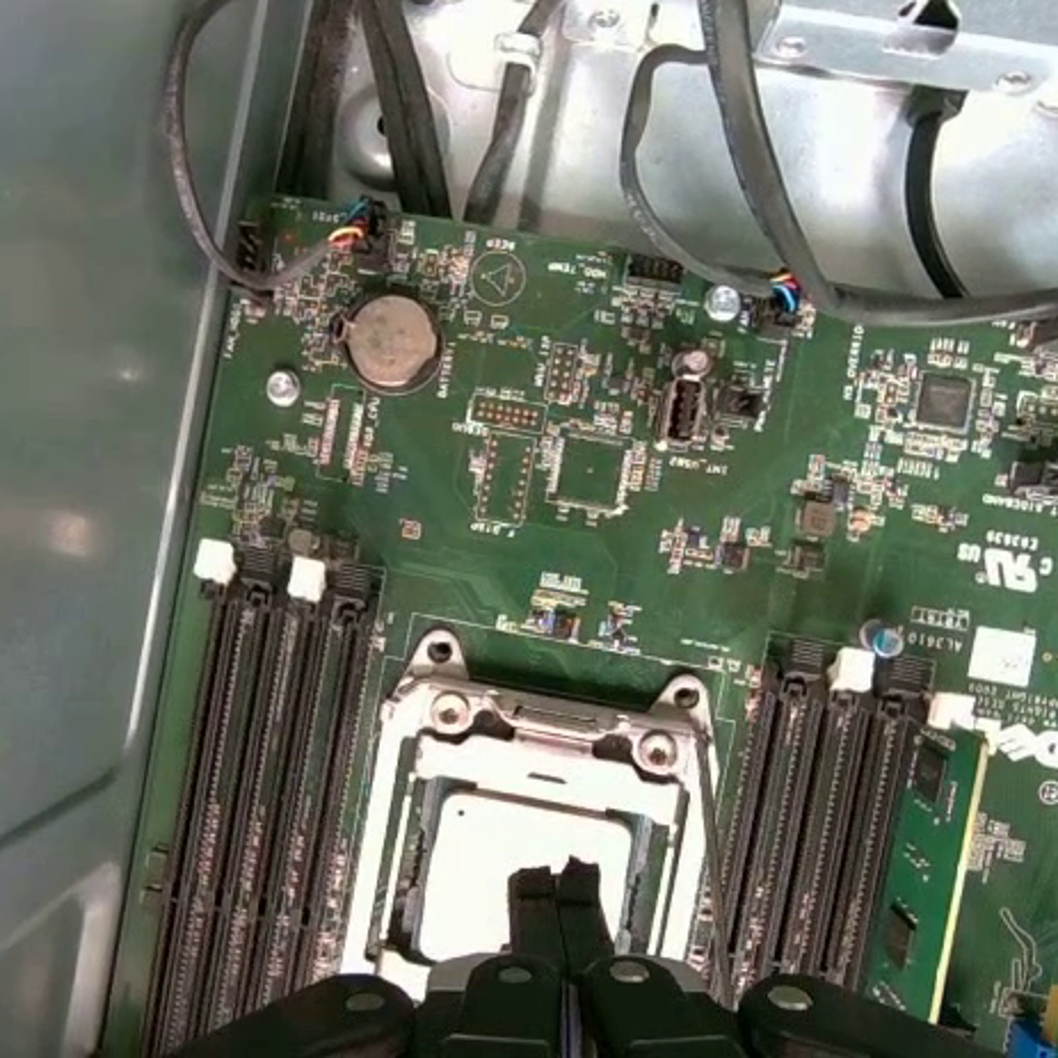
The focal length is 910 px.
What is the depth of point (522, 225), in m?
0.22
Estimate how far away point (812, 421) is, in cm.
20.0
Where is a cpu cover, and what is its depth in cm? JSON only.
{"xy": [533, 727], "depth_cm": 19.8}
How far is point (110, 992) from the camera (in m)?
0.21
